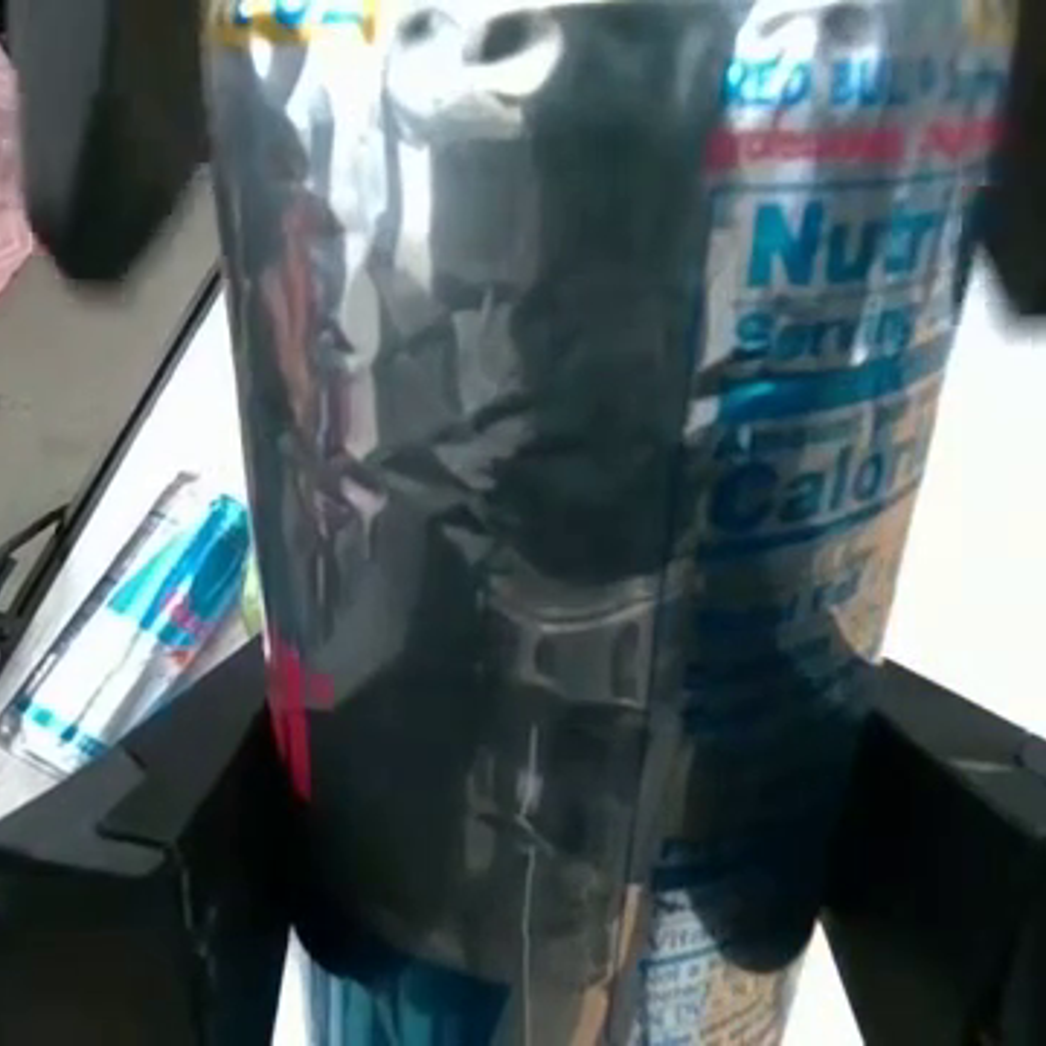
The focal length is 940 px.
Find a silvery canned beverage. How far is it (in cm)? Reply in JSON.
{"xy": [597, 213], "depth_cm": 5.4}
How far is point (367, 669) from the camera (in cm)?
7.0
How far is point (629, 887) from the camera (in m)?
0.07
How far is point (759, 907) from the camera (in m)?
0.08
